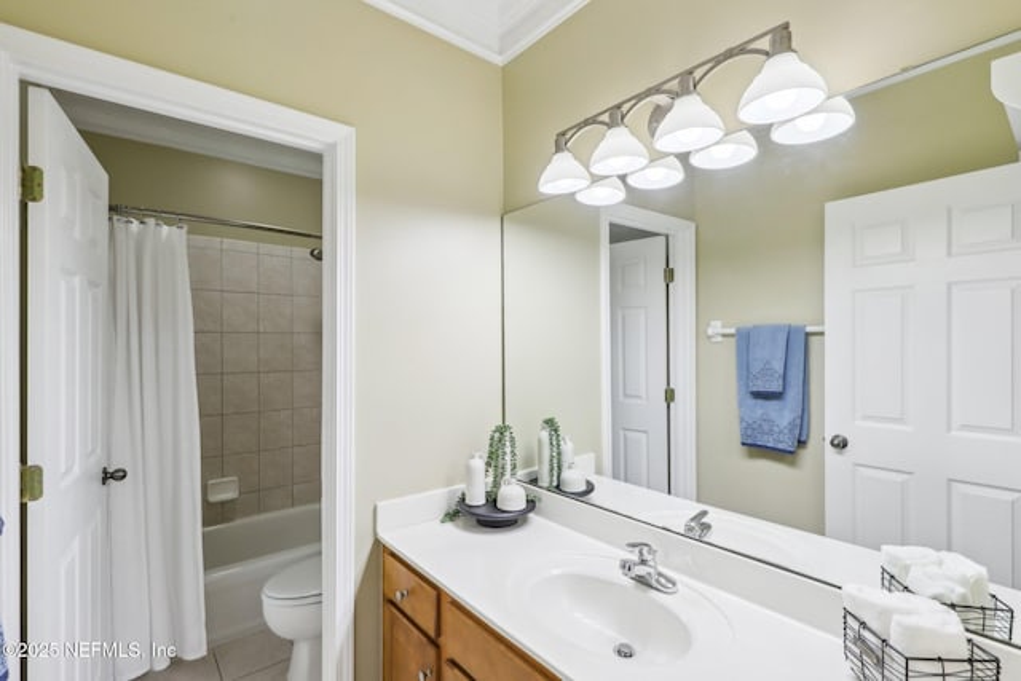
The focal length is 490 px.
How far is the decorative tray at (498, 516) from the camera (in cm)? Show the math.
Endpoints: (455, 509), (536, 506)
Physical span ≈ 26.2 cm
Apparent span = √((536 - 455)² + (509 - 506)²) = 81 px
Depth = focal length · physical span / apparent span = 490 · 26.2 / 81 = 158.5 cm
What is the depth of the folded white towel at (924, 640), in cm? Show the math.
Endpoints: (888, 638), (967, 638)
Physical span ≈ 11.3 cm
Apparent span = 967 - 888 = 79 px
Depth = focal length · physical span / apparent span = 490 · 11.3 / 79 = 70.1 cm
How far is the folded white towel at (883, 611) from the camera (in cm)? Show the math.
Endpoints: (842, 592), (951, 613)
Physical span ≈ 17.2 cm
Apparent span = √((951 - 842)² + (613 - 592)²) = 111 px
Depth = focal length · physical span / apparent span = 490 · 17.2 / 111 = 75.9 cm
